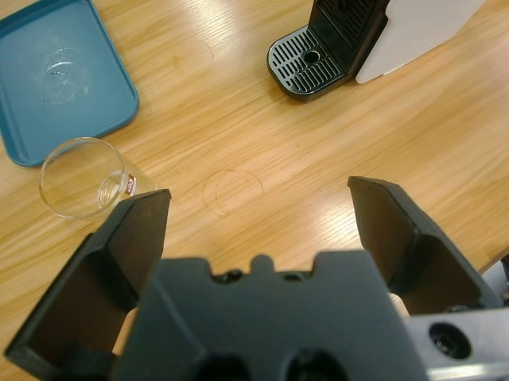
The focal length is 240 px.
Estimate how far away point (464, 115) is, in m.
0.315
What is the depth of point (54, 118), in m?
0.295
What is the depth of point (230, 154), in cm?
29.7
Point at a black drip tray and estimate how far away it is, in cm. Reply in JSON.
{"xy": [301, 63], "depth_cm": 29.3}
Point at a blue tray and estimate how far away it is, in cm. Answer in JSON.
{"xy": [67, 89], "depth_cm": 30.3}
